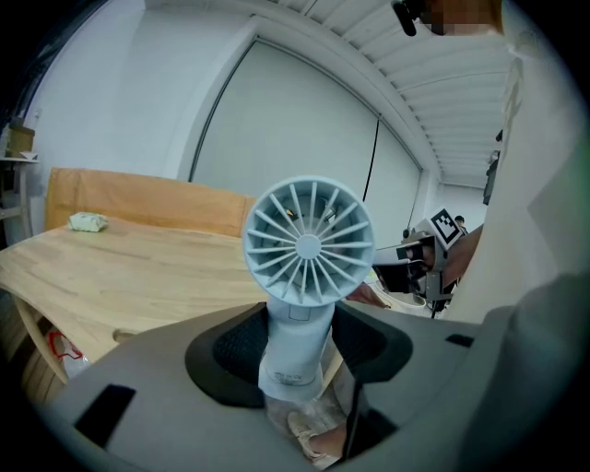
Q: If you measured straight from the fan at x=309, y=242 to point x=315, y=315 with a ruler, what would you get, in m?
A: 0.047 m.
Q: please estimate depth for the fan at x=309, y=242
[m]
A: 0.066 m.
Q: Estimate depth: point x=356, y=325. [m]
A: 0.063 m.
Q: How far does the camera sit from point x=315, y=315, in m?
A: 0.077 m.
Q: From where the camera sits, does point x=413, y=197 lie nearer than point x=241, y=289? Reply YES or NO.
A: NO.
